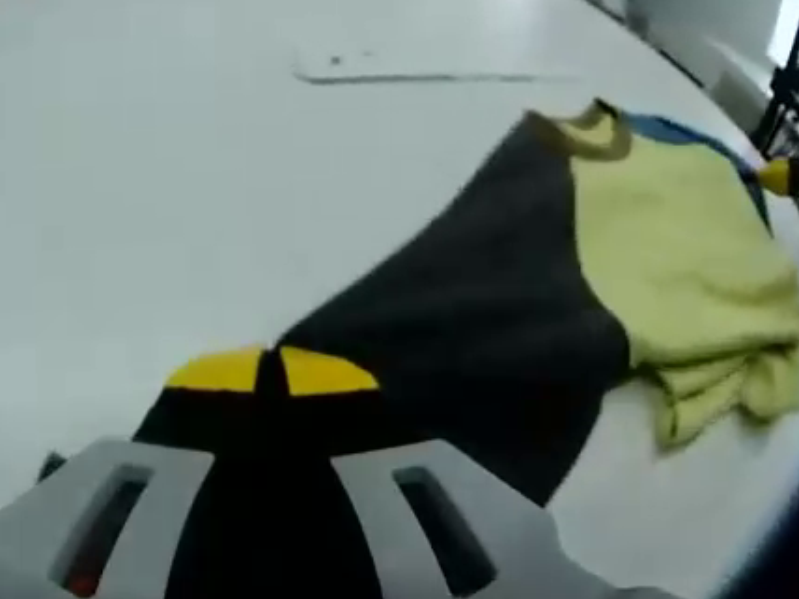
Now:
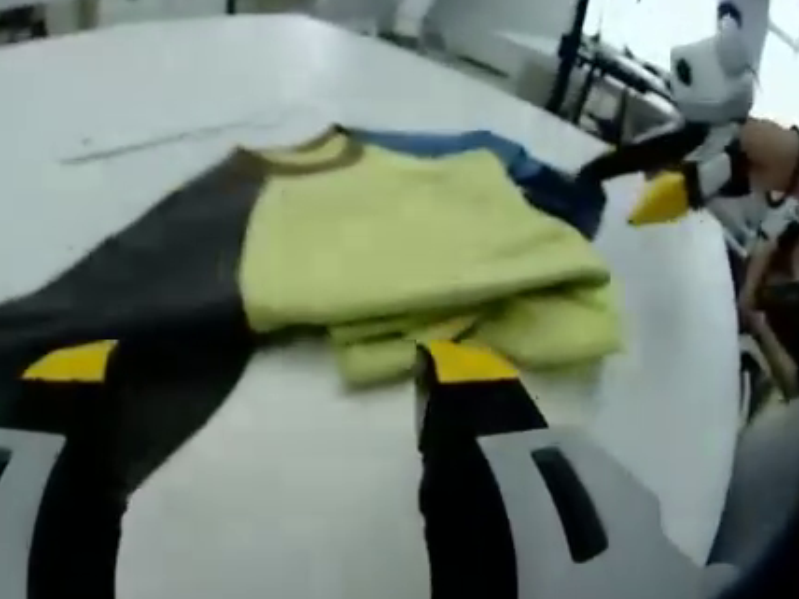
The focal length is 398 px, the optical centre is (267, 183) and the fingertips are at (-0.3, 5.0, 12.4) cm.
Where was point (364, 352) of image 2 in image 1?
[686, 404]
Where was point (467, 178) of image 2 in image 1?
[720, 189]
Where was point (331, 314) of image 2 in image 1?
[679, 352]
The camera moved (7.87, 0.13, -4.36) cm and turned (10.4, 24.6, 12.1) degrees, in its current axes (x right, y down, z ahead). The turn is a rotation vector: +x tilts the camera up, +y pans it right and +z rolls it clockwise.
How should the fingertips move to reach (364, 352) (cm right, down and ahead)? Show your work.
In image 1: (686, 404)
Lens distortion: too large to triangulate
Estimated depth: about 17.5 cm
Right of the camera: about 4.7 cm
Down from the camera: about 8.1 cm
From the fingertips = (right, down, depth) - fingertips = (4.7, 8.1, 17.5) - (-0.3, 5.0, 12.4) = (5.0, 3.1, 5.1) cm
Between the fingers? no
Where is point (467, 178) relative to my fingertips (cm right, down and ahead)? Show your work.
In image 1: (720, 189)
Lens distortion: too large to triangulate
Estimated depth: about 30.2 cm
Right of the camera: about 16.7 cm
Down from the camera: about -0.5 cm
From the fingertips = (right, down, depth) - fingertips = (16.7, -0.5, 30.2) - (-0.3, 5.0, 12.4) = (17.0, -5.5, 17.8) cm
Between the fingers? no
